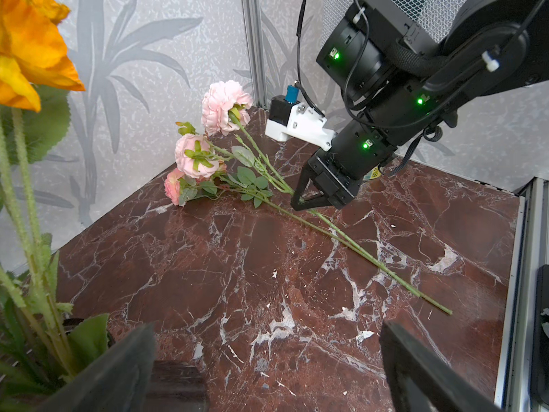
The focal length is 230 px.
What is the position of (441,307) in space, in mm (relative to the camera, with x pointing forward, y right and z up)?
(356, 252, -143)

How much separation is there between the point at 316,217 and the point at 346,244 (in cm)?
7.9

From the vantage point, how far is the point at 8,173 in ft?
0.38

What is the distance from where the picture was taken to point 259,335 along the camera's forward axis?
1.139ft

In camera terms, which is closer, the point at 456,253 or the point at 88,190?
the point at 456,253

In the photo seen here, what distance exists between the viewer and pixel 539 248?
0.41m

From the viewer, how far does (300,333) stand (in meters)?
0.35

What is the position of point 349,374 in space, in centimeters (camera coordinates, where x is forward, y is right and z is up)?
(31.4, 10.0, -21.1)

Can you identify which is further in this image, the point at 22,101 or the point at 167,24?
the point at 167,24

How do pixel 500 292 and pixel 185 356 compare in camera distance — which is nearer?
pixel 185 356

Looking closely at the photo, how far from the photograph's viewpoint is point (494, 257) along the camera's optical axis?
1.326 ft

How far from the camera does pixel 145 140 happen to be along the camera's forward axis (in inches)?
21.56

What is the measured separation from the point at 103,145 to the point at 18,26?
461 millimetres

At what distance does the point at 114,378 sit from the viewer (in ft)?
0.23

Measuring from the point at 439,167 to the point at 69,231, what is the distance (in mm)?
883

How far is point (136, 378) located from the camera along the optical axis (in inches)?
3.27

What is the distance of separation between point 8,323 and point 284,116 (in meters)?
0.30

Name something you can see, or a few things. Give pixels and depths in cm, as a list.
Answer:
- pink flower (223,107): 33.1 cm
